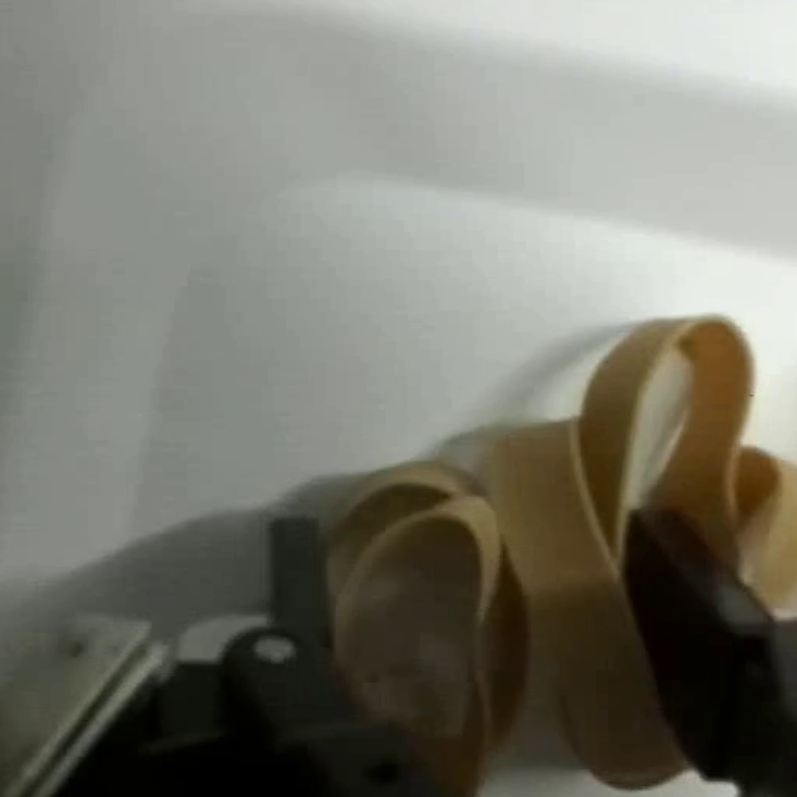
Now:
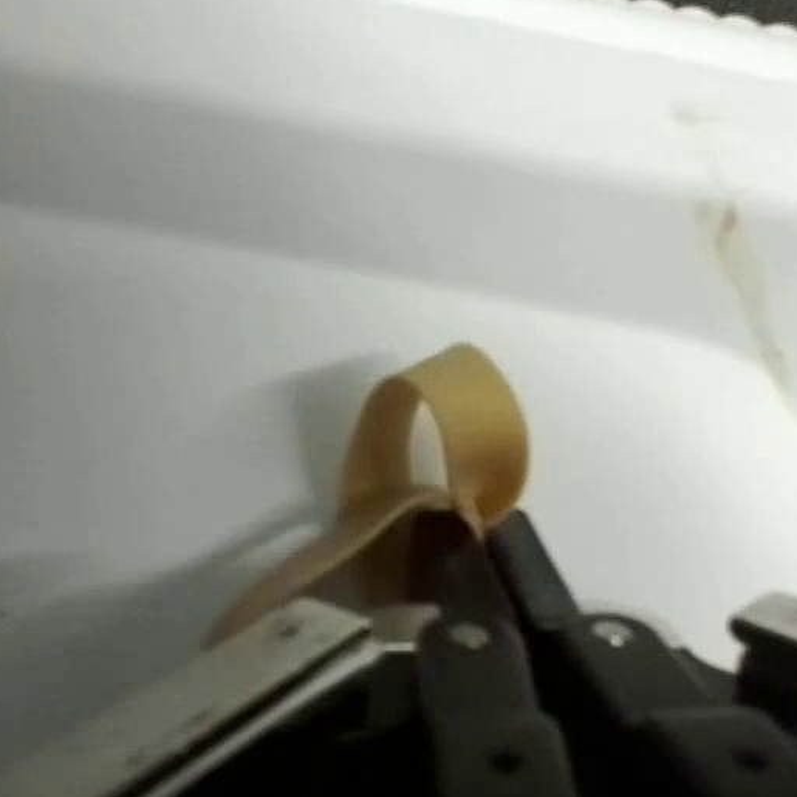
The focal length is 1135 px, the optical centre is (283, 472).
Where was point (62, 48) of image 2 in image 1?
[616, 50]
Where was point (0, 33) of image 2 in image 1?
[557, 34]
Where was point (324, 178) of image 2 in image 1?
out of view
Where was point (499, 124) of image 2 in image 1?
out of view
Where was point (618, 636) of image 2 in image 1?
on the gripper
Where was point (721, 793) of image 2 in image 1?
on the gripper
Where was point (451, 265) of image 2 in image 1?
out of view
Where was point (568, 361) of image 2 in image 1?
out of view
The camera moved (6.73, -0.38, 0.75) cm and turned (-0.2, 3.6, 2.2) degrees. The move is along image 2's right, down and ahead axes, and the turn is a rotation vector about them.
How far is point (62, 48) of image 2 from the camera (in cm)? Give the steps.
Match in image 1: (616, 50)
Lens distortion: small
Without the rotation = (616, 50) rotated by (0.2, -3.6, -2.2) degrees = (524, 41)
Disparity in x = 524 - 62 = 462 px
Pixels from centre = 524 - 283 = 241 px
Depth = (focal length · move right - pixels from centre · move ahead) / disparity = (1135 · 6.73 - 241 · 0.75) / 462 = (7638.55 - 180.75) / 462 = 7457.8 / 462 = 16.1 cm
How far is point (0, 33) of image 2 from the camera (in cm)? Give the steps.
Match in image 1: (557, 34)
Lens distortion: small
Without the rotation = (557, 34) rotated by (0.2, -3.6, -2.2) degrees = (466, 26)
Disparity in x = 466 - 0 = 466 px
Pixels from centre = 466 - 283 = 183 px
Depth = (focal length · move right - pixels from centre · move ahead) / disparity = (1135 · 6.73 - 183 · 0.75) / 466 = (7638.55 - 137.25) / 466 = 7501.3 / 466 = 16.1 cm
